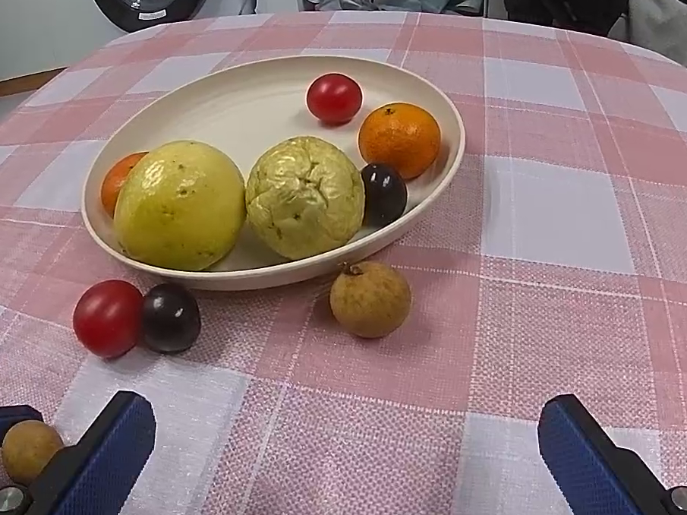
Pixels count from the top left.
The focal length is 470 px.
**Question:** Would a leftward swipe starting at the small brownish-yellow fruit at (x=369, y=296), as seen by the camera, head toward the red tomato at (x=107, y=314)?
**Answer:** yes

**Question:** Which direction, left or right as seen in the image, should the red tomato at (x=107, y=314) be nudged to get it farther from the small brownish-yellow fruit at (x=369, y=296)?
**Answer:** left

